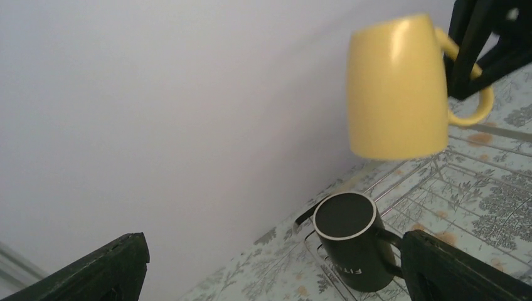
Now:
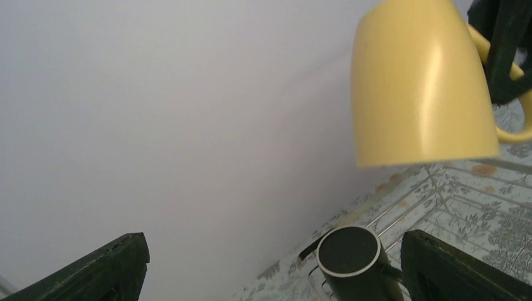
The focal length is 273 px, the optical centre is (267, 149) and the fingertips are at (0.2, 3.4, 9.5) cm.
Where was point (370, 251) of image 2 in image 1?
[366, 215]
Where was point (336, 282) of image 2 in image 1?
[332, 245]
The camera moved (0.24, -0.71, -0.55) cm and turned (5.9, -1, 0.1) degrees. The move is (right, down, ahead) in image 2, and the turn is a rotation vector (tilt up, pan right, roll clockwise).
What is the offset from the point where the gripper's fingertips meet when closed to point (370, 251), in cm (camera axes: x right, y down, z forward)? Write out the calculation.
Match in image 1: (366, 215)
Lens distortion: small
With the camera's turn undone = (366, 215) rotated by (-5.9, 1, -0.1) degrees = (375, 246)
Parallax in x = 375 - 370 = 5 px, too small to triangulate
Depth ≈ 32.0 cm
Right of the camera ≈ 12.3 cm
Down from the camera ≈ 12.0 cm
Offset = (right, down, depth) - fingertips = (12.3, 12.0, 32.0) - (0.2, 3.4, 9.5) = (12.1, 8.6, 22.5) cm
Between the fingers? no
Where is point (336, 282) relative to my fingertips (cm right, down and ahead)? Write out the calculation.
Match in image 1: (332, 245)
Lens distortion: small
With the camera's turn undone = (332, 245) rotated by (-5.9, 1, -0.1) degrees = (340, 278)
Parallax in x = 340 - 336 = 4 px, too small to triangulate
Depth ≈ 31.9 cm
Right of the camera ≈ 8.2 cm
Down from the camera ≈ 15.7 cm
Offset = (right, down, depth) - fingertips = (8.2, 15.7, 31.9) - (0.2, 3.4, 9.5) = (8.0, 12.3, 22.4) cm
Between the fingers? no
